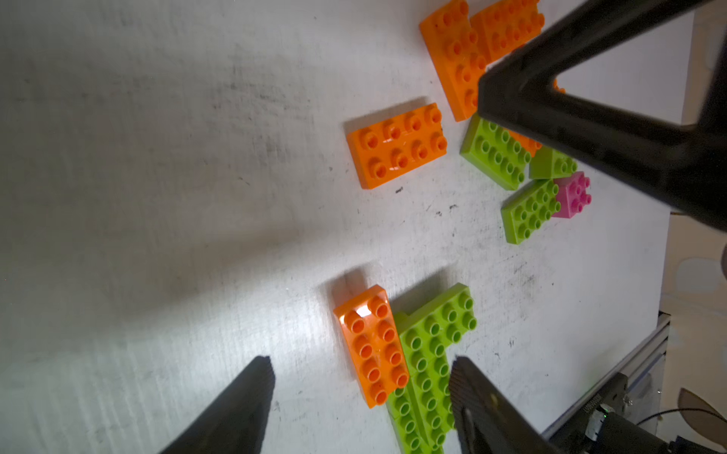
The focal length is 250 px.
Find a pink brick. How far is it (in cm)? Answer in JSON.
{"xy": [574, 199], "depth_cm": 23.1}
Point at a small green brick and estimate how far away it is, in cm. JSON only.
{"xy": [551, 164], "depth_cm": 20.9}
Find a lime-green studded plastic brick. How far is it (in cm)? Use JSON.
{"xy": [496, 153], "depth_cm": 18.3}
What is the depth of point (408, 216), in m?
0.172
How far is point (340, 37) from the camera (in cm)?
13.7
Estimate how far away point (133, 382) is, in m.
0.114
